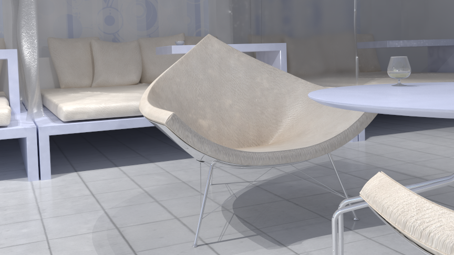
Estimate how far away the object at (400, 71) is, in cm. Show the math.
Opposite edges: (399, 56), (399, 85)
True size ≈ 9.3 cm
Size in pixels = 85 - 56 = 29 px
Focal length ≈ 470 px
Depth = focal length × true size / size in pixels = 470 × 9.3 / 29 = 150.7 cm
